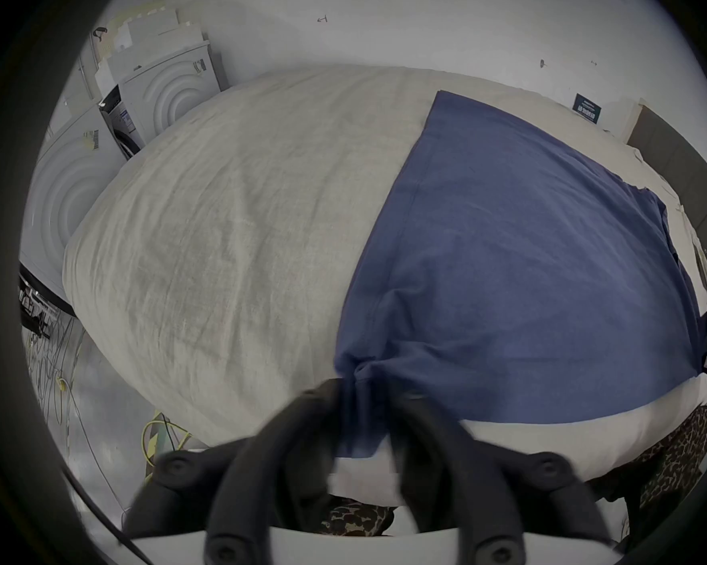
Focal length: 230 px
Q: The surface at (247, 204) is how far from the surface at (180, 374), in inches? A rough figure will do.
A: 6 inches
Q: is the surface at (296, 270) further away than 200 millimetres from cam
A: nope
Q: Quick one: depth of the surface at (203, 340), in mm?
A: 138 millimetres
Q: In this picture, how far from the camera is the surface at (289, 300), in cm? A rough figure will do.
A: 15 centimetres
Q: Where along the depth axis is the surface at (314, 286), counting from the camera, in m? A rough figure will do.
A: 0.15 metres
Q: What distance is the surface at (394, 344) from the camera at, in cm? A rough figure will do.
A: 15 centimetres
